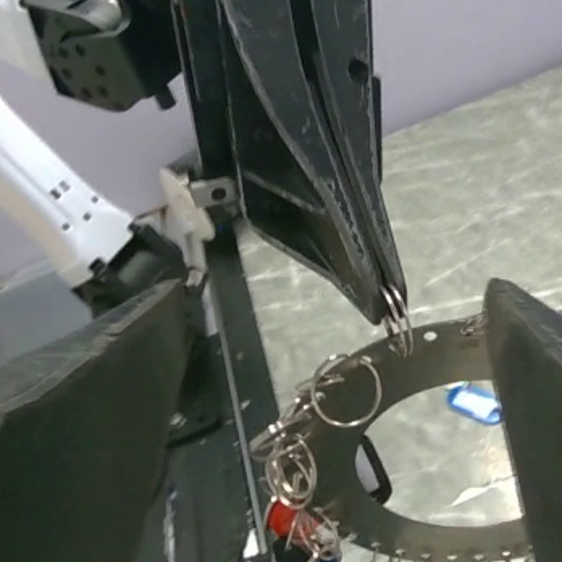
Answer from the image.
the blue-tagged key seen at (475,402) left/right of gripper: right
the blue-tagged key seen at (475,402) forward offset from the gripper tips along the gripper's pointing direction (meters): 0.124
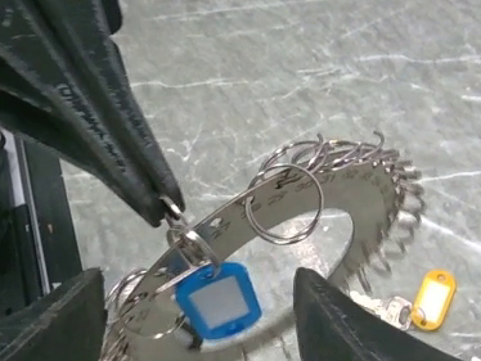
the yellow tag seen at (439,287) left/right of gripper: right
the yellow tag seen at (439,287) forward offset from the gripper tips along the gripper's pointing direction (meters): 0.116
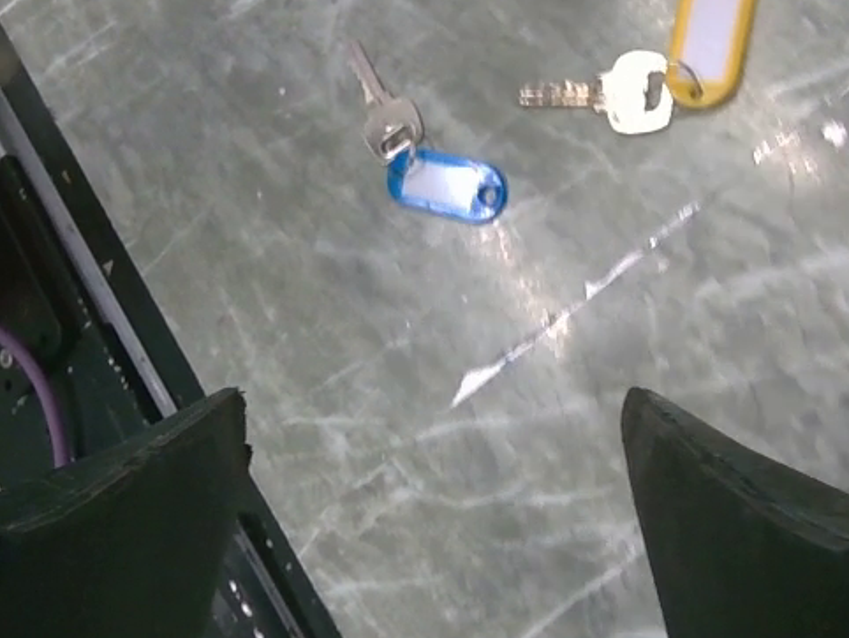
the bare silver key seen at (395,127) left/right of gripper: left
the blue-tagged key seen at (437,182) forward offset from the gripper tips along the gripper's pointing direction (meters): 0.122
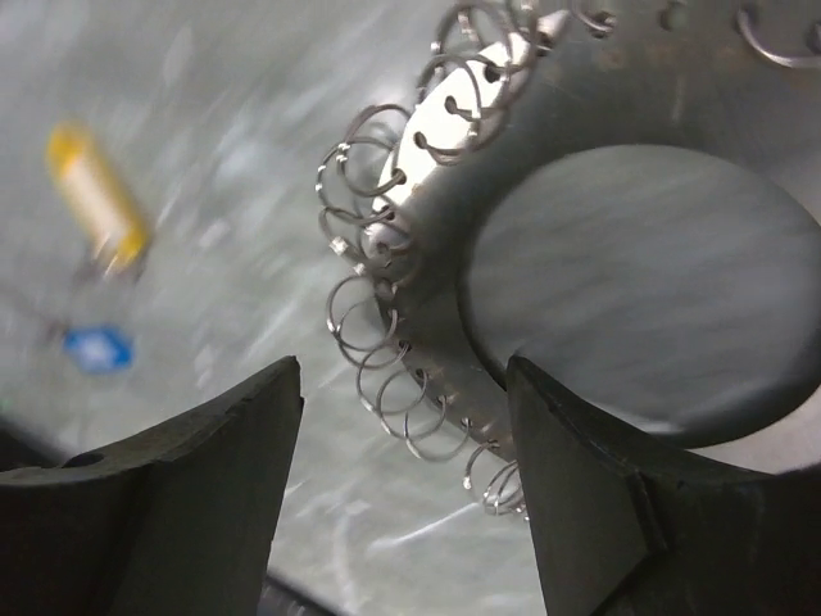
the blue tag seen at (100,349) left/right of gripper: left
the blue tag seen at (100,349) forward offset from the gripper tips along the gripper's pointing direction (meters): 0.058
